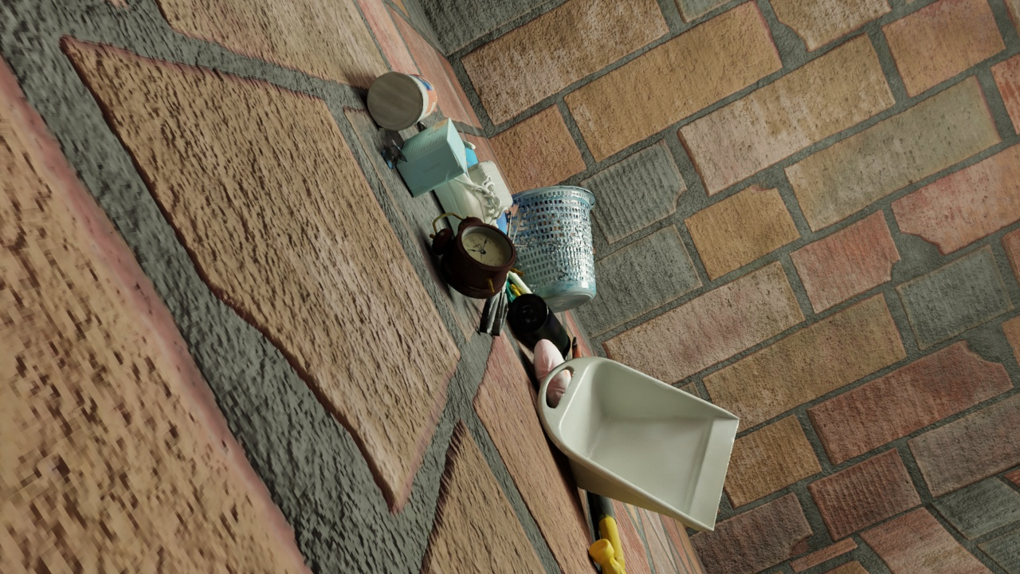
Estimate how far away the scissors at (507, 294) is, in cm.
95.7
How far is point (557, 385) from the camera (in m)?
1.17
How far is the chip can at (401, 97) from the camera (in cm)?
100.5
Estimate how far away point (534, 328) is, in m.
1.25
